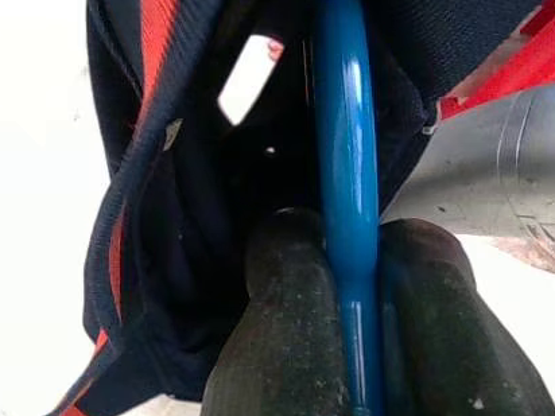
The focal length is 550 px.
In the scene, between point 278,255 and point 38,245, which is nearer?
point 278,255

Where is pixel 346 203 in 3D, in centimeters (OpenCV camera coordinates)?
(1.0, 0.0, 7.7)

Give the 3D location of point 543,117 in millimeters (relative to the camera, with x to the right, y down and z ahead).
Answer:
(159, -54, 318)

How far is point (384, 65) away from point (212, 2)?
0.034 meters

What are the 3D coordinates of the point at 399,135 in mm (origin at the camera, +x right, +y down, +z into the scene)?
(23, -14, 102)

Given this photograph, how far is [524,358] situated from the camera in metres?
0.063

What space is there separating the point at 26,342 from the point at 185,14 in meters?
0.715

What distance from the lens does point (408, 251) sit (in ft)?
0.255

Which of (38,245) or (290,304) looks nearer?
(290,304)

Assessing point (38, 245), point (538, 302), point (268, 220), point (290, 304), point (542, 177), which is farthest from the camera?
point (538, 302)

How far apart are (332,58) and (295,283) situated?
0.107 ft

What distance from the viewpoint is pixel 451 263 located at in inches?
2.95

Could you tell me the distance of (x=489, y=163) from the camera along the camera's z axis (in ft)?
1.122

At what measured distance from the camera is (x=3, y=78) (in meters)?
0.783

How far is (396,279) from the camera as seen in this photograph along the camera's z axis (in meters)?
0.074

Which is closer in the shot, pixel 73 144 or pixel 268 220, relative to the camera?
pixel 268 220

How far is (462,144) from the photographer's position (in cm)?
35.9

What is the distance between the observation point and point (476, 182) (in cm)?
35.2

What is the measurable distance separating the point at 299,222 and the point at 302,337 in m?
0.026

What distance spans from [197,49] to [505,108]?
0.318 meters

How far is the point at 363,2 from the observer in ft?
0.264

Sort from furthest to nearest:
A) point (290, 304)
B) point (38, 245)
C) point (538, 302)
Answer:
point (538, 302) → point (38, 245) → point (290, 304)

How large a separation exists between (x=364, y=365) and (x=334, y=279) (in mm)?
12
